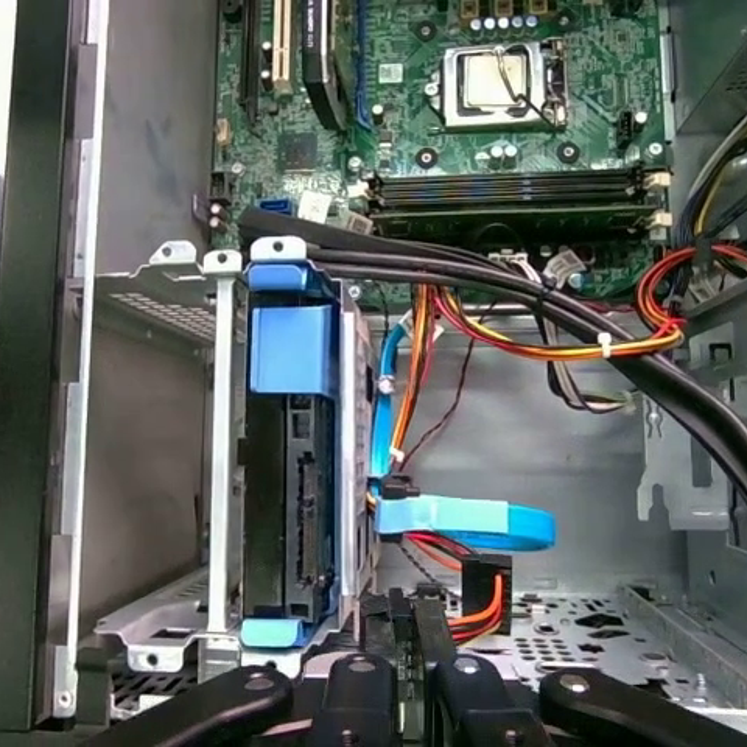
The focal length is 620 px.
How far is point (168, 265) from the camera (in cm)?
19.4
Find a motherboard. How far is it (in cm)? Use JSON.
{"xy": [481, 125], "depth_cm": 32.6}
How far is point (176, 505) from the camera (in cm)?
29.9
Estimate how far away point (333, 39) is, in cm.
27.3
